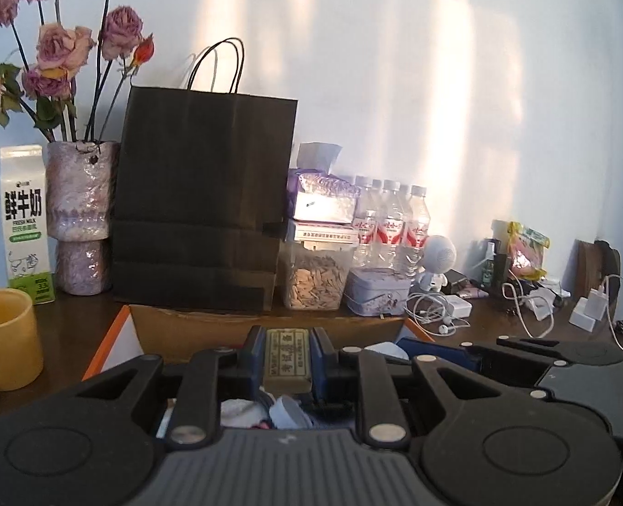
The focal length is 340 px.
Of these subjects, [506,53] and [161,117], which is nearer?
[161,117]

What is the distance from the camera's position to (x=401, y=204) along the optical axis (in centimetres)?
66.3

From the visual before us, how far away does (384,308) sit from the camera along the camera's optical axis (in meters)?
0.583

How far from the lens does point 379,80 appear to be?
2.008ft

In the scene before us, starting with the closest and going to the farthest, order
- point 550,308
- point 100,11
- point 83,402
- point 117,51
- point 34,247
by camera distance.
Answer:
point 83,402
point 117,51
point 34,247
point 100,11
point 550,308

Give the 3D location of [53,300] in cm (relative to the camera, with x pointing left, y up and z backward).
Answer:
(39.5, -7.5, -41.4)

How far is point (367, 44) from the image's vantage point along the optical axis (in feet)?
1.913

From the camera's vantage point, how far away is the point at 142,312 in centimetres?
32.8

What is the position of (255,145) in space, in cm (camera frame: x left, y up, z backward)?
(7.9, 15.6, -47.5)

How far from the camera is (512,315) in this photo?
66.0cm

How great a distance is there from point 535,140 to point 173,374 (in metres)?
1.027

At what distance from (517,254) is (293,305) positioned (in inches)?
25.36

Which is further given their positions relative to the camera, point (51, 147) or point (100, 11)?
point (100, 11)

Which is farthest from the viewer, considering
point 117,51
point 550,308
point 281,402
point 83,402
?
point 550,308

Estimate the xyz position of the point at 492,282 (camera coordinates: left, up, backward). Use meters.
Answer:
(-0.452, -0.074, -0.764)

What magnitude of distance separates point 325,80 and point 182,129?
29.1 centimetres

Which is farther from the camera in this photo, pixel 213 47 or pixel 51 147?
pixel 213 47

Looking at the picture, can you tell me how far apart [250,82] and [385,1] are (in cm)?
35.1

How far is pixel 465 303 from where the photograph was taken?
62.4 centimetres

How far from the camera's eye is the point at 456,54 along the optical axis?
0.642m

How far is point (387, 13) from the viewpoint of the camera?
57.4 centimetres

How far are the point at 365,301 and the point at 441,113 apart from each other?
44.6 centimetres

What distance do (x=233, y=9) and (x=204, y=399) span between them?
0.645 m
